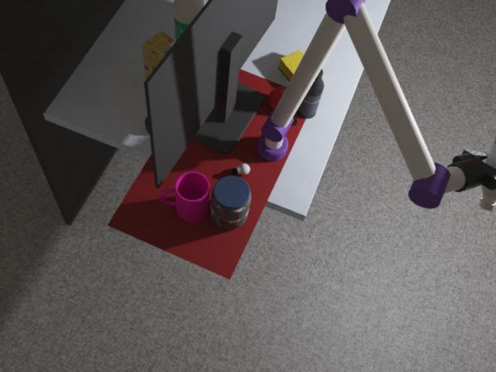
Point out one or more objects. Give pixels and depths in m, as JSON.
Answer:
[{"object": "jar", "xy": [230, 202], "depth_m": 1.308}, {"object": "bulb", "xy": [240, 170], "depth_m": 1.454}]

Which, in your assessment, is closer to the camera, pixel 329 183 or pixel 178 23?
pixel 178 23

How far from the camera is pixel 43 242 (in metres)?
2.090

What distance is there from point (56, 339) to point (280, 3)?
127.9 centimetres

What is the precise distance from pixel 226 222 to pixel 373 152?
1193mm

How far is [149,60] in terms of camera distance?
1.464m

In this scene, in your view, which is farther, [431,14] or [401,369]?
[431,14]

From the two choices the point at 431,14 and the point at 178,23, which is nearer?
the point at 178,23

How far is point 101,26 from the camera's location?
5.806 ft

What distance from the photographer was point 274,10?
1591 mm

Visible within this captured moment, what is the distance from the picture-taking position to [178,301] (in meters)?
2.030

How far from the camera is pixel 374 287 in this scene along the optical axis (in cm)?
211.4

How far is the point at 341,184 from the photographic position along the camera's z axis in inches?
90.79

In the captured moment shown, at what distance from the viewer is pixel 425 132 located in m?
2.461

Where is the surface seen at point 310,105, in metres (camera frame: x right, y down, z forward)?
(0.159, -0.207, 1.518)

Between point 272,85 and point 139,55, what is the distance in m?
0.375

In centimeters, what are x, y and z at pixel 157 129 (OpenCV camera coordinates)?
(-17.7, -11.2, 116.8)

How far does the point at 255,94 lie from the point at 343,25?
54.3cm
